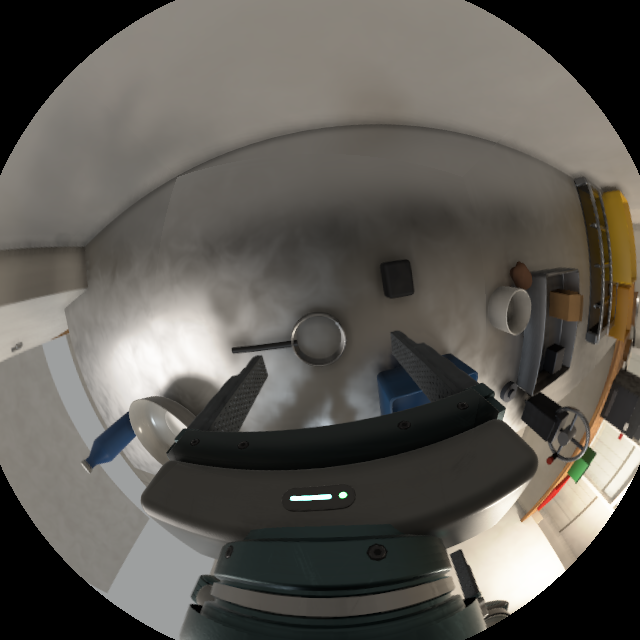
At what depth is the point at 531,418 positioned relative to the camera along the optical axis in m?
0.305

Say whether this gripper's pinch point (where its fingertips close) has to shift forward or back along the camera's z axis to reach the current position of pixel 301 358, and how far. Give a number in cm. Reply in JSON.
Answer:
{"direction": "forward", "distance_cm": 9.5}

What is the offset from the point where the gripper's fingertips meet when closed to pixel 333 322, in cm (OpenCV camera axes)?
(1.2, -3.1, 9.7)

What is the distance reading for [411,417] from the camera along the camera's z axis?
65 millimetres

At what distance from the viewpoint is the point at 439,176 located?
0.819 feet

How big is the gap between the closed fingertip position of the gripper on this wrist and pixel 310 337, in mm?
105

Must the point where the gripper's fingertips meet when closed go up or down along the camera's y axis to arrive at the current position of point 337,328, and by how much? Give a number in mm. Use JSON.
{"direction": "up", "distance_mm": 23}

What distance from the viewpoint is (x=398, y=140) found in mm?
239

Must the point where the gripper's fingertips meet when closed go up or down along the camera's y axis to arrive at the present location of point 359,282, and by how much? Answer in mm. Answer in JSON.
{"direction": "up", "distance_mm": 88}

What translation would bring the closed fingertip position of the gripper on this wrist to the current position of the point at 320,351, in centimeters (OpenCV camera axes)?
(-0.7, 1.2, 10.6)

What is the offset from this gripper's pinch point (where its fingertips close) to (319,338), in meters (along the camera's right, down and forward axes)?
(-0.008, -0.008, 0.102)

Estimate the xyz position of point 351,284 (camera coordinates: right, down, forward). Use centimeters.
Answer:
(4.4, -5.0, 29.2)

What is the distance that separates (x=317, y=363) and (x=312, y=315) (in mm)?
75

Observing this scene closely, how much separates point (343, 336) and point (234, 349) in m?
0.161

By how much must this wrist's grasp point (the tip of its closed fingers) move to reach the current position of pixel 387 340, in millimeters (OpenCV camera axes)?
(95, -4, 103)

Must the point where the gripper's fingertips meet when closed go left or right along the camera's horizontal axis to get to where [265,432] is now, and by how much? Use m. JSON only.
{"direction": "left", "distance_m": 0.029}

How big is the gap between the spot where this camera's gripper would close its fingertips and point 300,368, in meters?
0.128

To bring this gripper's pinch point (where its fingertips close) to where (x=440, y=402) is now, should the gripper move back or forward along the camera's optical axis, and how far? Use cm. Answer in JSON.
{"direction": "back", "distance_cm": 13.8}

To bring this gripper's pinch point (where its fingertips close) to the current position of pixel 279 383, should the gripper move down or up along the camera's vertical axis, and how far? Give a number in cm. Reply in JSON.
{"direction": "down", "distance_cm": 6.8}

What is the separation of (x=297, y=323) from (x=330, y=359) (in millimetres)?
74
